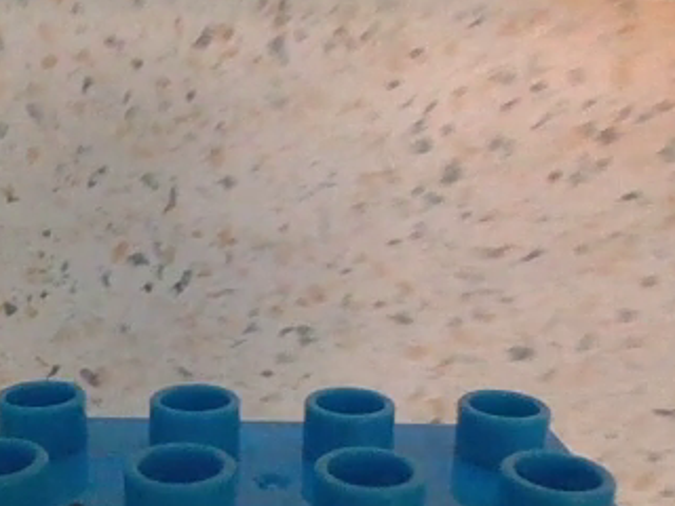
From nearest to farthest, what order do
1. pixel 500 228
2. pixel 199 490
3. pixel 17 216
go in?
pixel 199 490
pixel 17 216
pixel 500 228

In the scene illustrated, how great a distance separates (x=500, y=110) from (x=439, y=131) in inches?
0.44

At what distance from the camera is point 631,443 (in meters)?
0.16

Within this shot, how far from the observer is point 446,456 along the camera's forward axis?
86 mm

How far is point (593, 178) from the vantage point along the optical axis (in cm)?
14.8

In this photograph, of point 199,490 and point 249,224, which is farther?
point 249,224

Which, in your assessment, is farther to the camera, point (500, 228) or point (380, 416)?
point (500, 228)

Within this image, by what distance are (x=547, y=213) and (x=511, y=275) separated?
1.2 cm

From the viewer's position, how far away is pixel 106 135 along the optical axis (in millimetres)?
126

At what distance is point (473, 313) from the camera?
147 mm

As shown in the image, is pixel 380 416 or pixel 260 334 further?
pixel 260 334

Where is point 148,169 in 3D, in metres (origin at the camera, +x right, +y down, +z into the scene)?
(-0.030, -0.013, 0.129)

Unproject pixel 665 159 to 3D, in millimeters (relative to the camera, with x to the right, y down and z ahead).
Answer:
(58, -16, 151)

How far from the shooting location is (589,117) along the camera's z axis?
146 millimetres

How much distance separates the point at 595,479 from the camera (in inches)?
2.98

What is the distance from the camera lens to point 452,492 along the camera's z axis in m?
0.08

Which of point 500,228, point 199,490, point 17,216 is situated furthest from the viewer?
point 500,228

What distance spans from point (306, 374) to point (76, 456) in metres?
0.07

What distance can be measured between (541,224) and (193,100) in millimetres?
64

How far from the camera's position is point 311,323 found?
0.14m

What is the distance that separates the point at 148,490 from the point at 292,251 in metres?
0.07

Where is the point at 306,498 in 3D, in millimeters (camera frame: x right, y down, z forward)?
(-3, 22, 75)

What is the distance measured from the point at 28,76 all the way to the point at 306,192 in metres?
0.05
